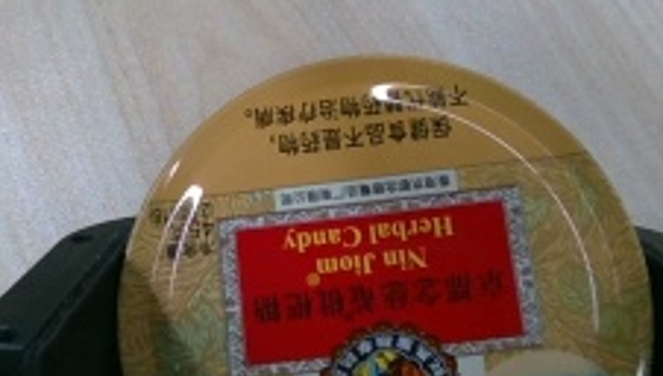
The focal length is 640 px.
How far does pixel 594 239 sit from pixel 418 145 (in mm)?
23

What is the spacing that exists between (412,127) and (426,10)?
0.047 metres

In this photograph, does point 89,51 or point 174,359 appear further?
point 89,51

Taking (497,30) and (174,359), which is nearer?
(174,359)

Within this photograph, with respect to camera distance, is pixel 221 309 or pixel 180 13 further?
pixel 180 13

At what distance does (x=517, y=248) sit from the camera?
7.5cm

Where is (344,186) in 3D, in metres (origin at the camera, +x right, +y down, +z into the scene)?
(0.001, 0.000, 0.076)

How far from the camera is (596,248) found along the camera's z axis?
0.075 metres

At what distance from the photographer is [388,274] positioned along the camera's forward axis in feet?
0.243

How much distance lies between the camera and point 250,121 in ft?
0.256

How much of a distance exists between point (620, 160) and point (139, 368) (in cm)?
8.6

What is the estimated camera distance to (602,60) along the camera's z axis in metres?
0.115

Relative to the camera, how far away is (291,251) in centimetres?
7.5

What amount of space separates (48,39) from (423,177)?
0.258 feet

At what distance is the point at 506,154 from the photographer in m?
0.077

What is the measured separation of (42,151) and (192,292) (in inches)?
2.13

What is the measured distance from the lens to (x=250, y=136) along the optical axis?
78mm

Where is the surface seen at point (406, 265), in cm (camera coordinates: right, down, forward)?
(0.9, 0.9, 7.4)

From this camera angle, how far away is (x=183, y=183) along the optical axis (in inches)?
3.03

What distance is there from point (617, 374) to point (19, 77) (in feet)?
0.350

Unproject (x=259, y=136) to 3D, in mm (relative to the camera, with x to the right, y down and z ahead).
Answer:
(-9, -6, 78)
